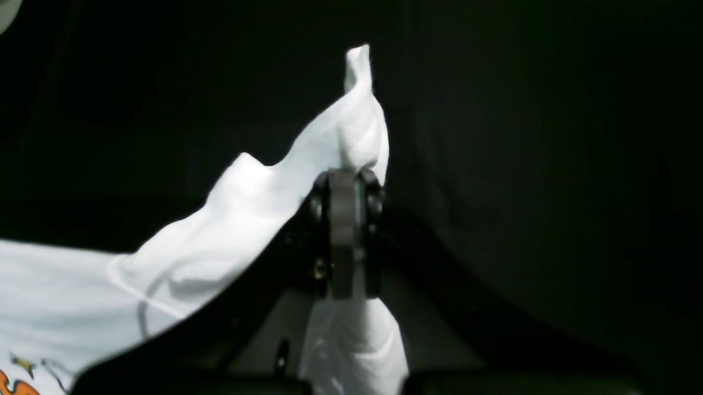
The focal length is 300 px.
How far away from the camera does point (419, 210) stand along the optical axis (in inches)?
9.66

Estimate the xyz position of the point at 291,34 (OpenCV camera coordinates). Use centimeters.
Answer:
(-5.7, -15.1, 27.7)

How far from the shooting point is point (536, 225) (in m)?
0.24

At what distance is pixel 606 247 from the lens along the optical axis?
0.796 feet

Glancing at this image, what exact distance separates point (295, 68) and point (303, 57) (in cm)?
1.3

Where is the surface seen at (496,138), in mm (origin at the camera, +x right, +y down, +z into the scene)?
(125, -52, 262)

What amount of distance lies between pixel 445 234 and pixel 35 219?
327 millimetres

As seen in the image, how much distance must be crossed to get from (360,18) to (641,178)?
0.942 feet

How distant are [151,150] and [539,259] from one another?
0.33 m

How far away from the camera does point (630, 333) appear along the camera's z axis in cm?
22.9

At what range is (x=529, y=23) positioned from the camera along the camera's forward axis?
288 mm

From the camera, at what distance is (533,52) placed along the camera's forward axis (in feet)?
0.92

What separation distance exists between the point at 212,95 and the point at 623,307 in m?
0.38

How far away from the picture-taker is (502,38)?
0.933 feet

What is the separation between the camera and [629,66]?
278 mm

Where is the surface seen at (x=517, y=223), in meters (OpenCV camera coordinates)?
(0.134, 0.021, 0.246)

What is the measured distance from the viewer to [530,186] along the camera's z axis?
0.25 metres

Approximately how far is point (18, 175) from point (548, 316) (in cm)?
44.1
